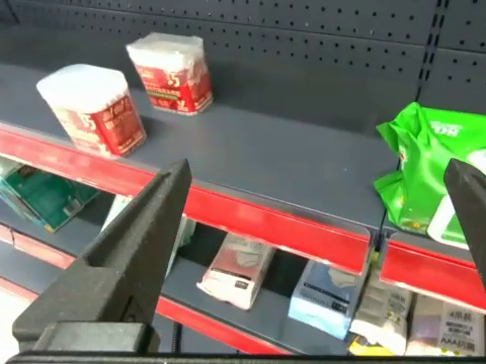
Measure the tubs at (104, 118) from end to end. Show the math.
Real span ≈ 11.2 cm
Opposite edges: (69, 66), (127, 151)
Apparent span = √((127 - 69)² + (151 - 66)²) = 103 px
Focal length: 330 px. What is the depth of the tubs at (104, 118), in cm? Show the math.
Distance from the camera = focal length · real span / apparent span = 330 · 11.2 / 103 = 35.9 cm
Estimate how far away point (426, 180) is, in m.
0.225
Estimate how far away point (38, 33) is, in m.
0.725
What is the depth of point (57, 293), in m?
0.072
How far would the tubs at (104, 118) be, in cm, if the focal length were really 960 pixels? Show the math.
Distance from the camera = focal length · real span / apparent span = 960 · 11.2 / 103 = 104.4 cm
